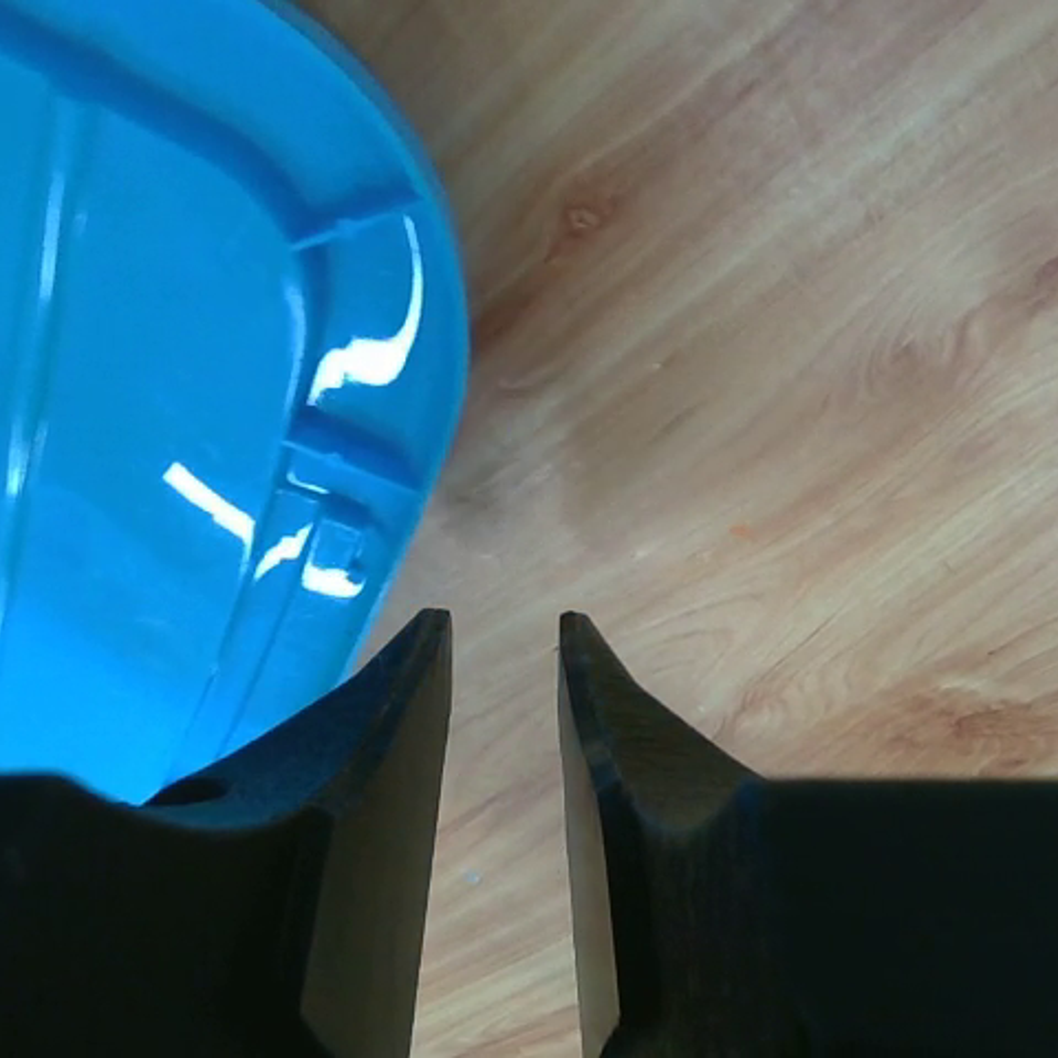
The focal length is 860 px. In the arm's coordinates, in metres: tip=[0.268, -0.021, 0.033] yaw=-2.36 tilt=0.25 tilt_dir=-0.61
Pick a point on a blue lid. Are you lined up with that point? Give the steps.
Blue lid: pixel (157, 320)
Where the gripper would land: (511, 563)
Gap right in the picture ≈ -0.053 m
Gap up in the picture ≈ 0.052 m
Picture right, in the arm's axes = (cos(yaw), sin(yaw)) = (cos(-2.36), sin(-2.36)) = (-0.710, -0.704)
Picture up, in the arm's axes = (-sin(yaw), cos(yaw)) = (0.704, -0.710)
Move = gap right · picture right + gap up · picture up = -0.053 · (-0.710, -0.704) + 0.052 · (0.704, -0.710) = (0.074, 0.000) m
Goal = tip + move = (0.268, -0.021) + (0.074, 0.000) = (0.342, -0.021) m
Distance to move = √(0.074² + 0.000²) = 0.074 m
Lined up (within 0.02 m)? 0.074 ≥ 0.02, so no
